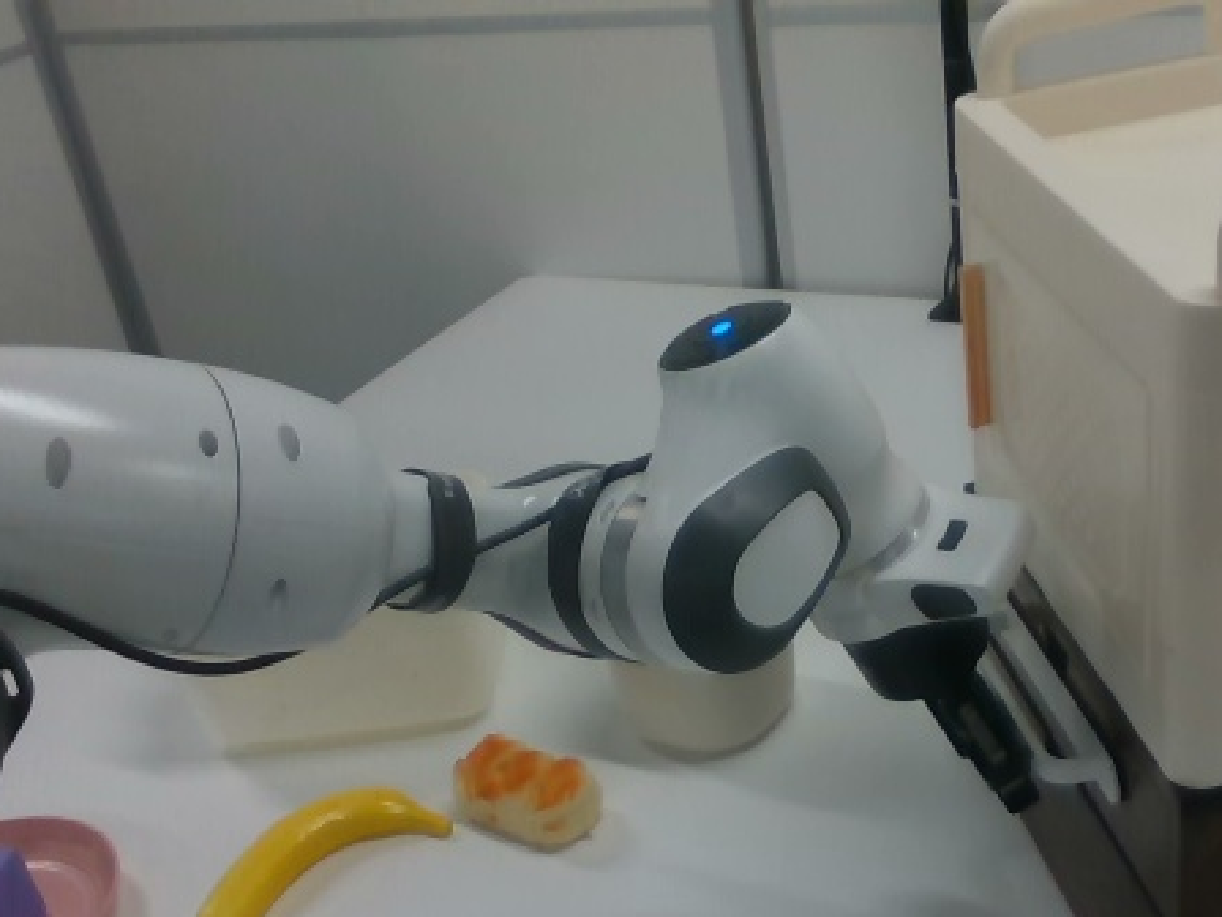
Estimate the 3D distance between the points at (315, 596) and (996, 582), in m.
0.34
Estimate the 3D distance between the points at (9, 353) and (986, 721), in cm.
52.4
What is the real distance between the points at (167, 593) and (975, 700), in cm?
45.5
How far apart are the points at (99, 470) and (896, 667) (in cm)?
44.4
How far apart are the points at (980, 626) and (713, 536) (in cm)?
20.6
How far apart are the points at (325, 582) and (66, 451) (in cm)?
10.2
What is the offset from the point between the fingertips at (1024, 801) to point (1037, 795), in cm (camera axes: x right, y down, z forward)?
0.7, -0.4, -0.8
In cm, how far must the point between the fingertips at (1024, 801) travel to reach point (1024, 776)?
3.2
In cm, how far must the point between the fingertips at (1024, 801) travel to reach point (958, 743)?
8.1
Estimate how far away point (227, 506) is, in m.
0.58
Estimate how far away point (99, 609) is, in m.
0.57
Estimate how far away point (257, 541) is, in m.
0.58
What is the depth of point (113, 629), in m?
0.58
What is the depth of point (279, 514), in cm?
58.8
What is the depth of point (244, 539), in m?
0.58
